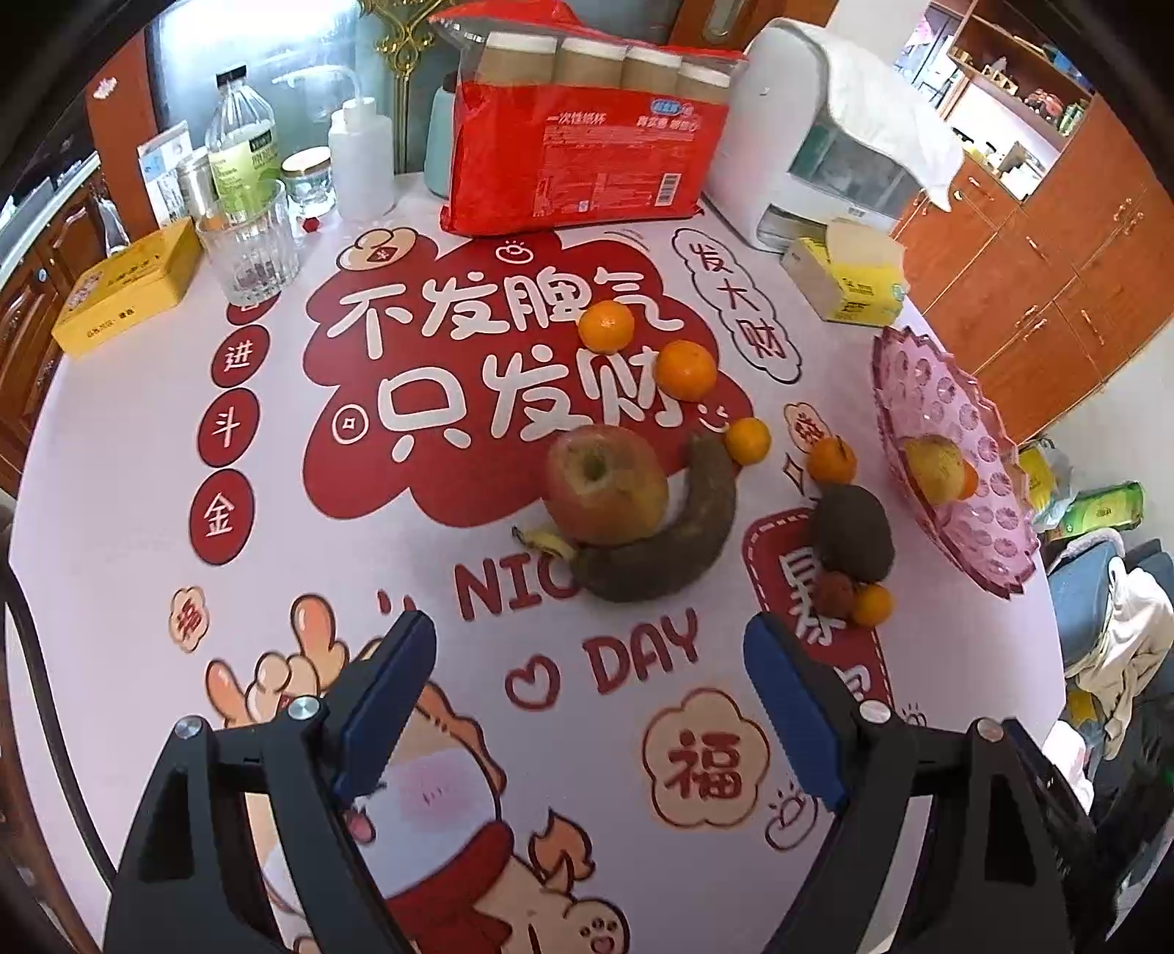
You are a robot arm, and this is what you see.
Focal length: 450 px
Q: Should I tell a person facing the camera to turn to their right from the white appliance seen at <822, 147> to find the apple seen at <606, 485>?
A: yes
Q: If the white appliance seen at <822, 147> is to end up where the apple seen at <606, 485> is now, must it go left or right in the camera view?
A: left
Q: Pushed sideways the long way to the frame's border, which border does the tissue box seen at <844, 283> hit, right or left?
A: left
